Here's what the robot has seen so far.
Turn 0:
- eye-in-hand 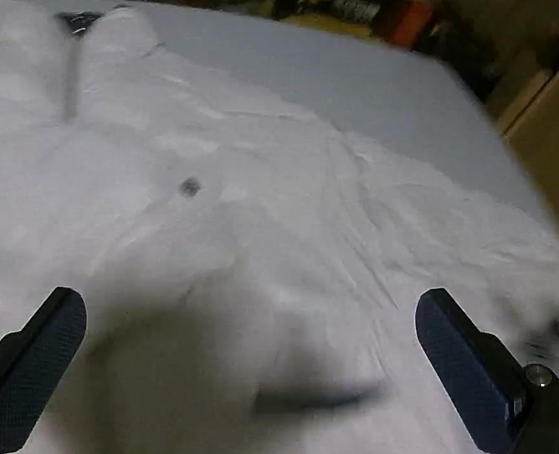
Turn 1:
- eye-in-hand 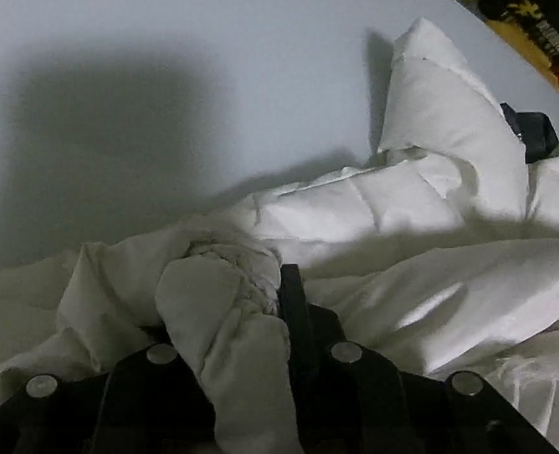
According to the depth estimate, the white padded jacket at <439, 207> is 18.3 cm from the camera.
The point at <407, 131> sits 19.2 cm from the camera.
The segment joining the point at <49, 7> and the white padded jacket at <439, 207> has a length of 22.1 cm.
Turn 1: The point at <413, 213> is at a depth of 17.7 cm.
